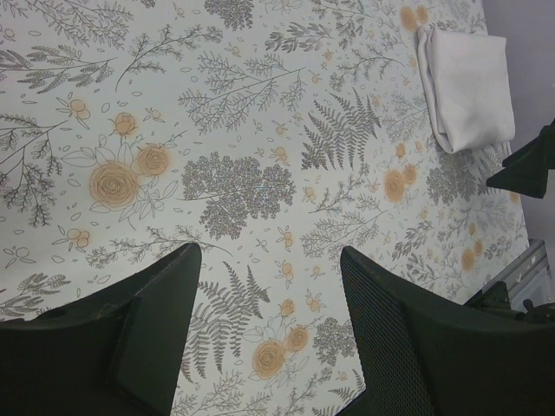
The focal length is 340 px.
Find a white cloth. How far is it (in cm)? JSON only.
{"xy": [463, 65], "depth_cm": 57.3}
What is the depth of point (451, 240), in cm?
55.4
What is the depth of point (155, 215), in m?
0.31
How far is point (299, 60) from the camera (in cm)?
40.5
